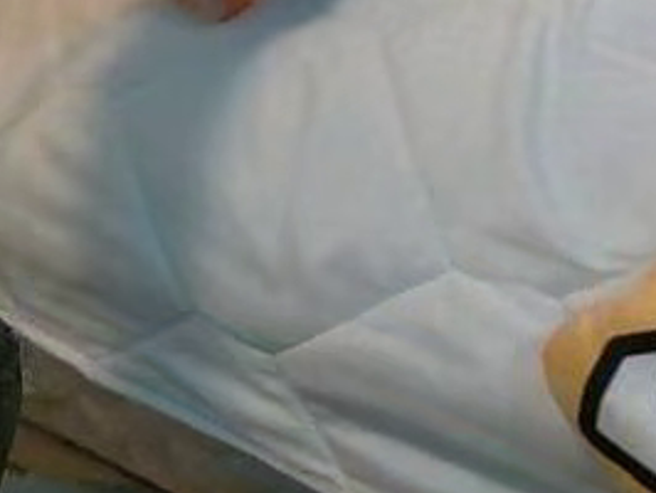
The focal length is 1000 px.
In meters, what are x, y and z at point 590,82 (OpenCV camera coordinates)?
(0.081, -0.050, 0.316)

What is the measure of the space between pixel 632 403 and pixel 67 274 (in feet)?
0.81

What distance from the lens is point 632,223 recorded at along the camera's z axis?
291 mm

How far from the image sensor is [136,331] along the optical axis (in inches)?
15.84

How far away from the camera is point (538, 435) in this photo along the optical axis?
30.3 cm

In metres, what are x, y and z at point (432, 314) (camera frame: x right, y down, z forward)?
(0.033, 0.022, 0.324)

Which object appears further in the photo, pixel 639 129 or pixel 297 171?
pixel 297 171

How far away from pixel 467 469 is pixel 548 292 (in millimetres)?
64

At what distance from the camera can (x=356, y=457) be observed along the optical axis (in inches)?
13.87

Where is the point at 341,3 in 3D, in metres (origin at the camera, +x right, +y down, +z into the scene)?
(0.005, -0.089, 0.370)

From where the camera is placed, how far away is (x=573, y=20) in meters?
0.33

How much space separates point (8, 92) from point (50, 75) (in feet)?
0.09

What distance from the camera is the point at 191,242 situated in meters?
0.39

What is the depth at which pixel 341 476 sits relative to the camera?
1.181 feet

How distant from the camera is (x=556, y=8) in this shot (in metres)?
0.33

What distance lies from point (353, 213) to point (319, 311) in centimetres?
3.6

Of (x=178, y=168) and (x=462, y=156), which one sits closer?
(x=462, y=156)

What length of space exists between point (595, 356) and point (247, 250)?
0.14 meters

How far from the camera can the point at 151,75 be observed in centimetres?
40.5

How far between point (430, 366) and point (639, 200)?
8.2 cm

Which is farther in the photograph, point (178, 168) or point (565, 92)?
point (178, 168)
